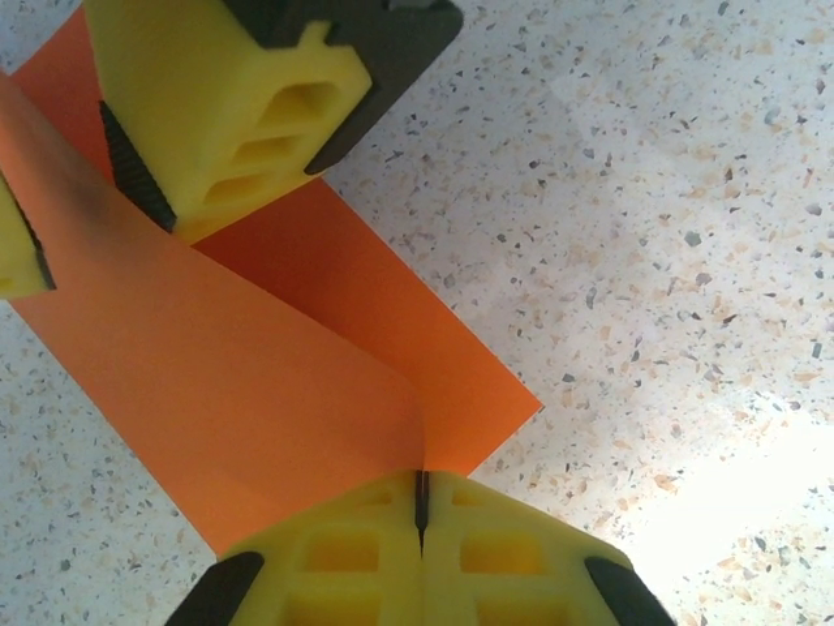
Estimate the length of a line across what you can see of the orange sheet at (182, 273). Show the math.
True size ≈ 13.6 cm
Edge pixels: (50, 137), (373, 471)
Apparent size = √((373 − 50)² + (471 − 137)²) = 465 px
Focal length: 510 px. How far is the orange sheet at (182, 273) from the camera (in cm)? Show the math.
Distance from the camera = focal length × true size / apparent size = 510 × 13.6 / 465 = 14.9 cm
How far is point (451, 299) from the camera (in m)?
0.137
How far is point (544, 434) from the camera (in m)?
0.131
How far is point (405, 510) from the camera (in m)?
0.074
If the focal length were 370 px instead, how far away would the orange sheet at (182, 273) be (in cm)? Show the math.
Distance from the camera = focal length × true size / apparent size = 370 × 13.6 / 465 = 10.8 cm
